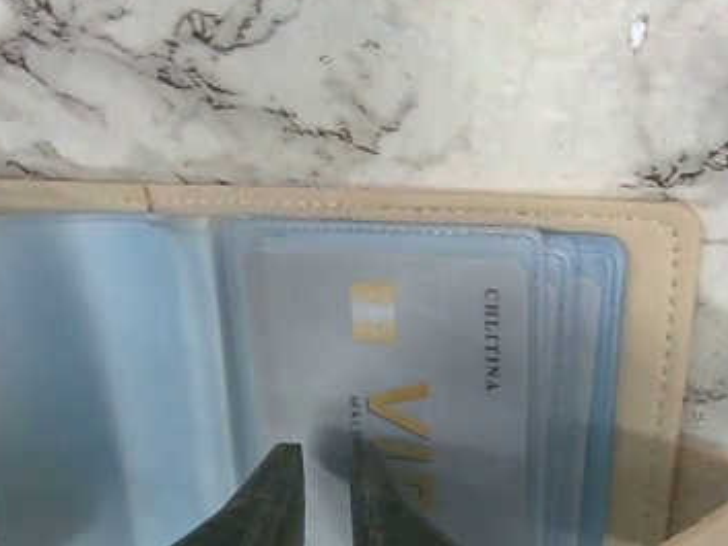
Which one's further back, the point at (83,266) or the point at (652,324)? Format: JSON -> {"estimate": "point at (83,266)"}
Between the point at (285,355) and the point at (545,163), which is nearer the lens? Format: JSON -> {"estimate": "point at (545,163)"}
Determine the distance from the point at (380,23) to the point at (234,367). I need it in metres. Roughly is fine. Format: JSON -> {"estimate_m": 0.07}
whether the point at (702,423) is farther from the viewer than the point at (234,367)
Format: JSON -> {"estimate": false}
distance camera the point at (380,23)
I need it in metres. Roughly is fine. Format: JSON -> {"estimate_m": 0.14}
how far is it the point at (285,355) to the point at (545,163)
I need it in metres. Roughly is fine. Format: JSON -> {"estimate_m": 0.06}
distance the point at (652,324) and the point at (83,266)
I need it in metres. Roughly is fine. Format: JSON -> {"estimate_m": 0.11}
